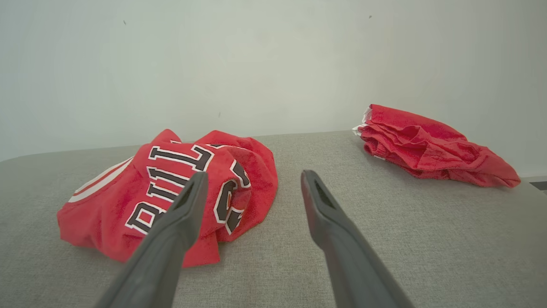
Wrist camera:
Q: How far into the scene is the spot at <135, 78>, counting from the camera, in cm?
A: approx. 59.2 cm
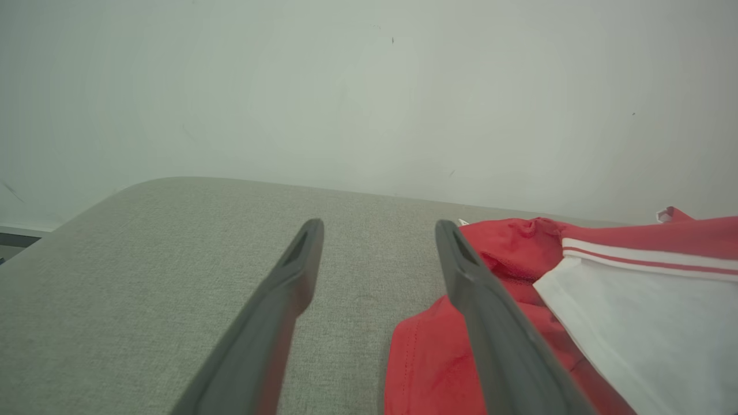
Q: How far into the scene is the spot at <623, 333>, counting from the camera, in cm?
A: approx. 18.9 cm
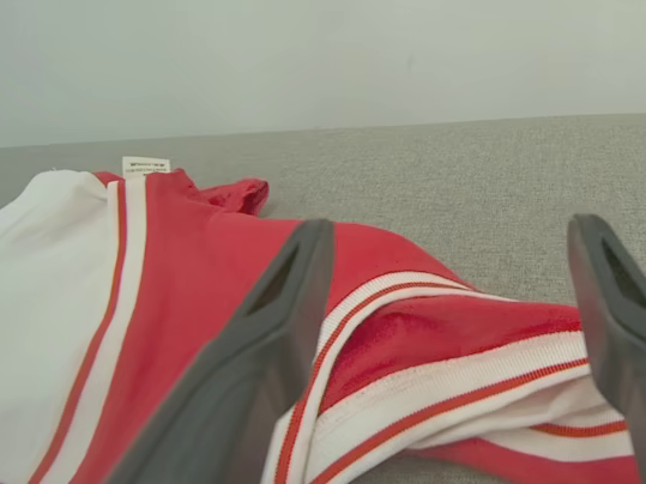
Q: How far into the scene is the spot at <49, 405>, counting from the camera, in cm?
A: approx. 22.9 cm
